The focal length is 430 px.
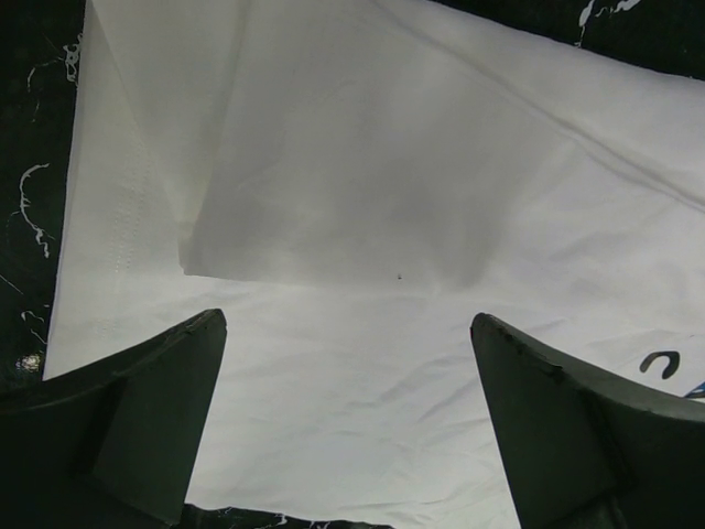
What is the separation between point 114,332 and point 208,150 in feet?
0.325

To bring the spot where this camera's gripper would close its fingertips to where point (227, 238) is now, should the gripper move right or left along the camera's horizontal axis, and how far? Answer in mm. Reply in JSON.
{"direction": "left", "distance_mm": 45}

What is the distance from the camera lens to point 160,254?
6.34 inches

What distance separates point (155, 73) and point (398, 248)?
0.322ft

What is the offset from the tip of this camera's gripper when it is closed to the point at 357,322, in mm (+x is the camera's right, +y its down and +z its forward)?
(3, 4, 39)

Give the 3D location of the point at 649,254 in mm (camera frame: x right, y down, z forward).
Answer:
(121, -6, 174)

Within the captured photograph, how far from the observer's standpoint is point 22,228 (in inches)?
5.97

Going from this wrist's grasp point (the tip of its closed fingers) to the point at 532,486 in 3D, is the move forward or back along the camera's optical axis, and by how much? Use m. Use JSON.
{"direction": "back", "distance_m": 0.048}

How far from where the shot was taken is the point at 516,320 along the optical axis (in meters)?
0.193

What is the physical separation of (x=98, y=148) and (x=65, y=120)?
0.011 meters

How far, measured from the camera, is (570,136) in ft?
0.464

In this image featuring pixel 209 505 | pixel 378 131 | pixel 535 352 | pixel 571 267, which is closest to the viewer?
pixel 535 352

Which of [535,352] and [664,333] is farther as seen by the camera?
[664,333]

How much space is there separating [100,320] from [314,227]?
10.2 centimetres

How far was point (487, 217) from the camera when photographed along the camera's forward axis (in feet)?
0.521

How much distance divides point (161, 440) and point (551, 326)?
168 mm

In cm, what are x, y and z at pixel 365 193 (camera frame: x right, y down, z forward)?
(0.4, -2.6, 15.0)

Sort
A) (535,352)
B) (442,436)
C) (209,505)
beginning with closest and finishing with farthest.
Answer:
(535,352) → (442,436) → (209,505)

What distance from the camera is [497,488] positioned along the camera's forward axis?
11.79 inches

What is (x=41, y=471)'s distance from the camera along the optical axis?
0.064m

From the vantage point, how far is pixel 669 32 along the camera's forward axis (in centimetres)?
12.5

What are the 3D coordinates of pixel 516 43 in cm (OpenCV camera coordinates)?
(4.7, -6.5, 12.3)

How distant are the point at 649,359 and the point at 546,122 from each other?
0.498 feet

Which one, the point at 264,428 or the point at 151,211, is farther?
the point at 264,428

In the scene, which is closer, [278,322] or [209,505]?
[278,322]

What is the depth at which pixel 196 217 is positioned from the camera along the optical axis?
0.502 feet

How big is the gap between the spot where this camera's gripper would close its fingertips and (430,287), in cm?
4.5
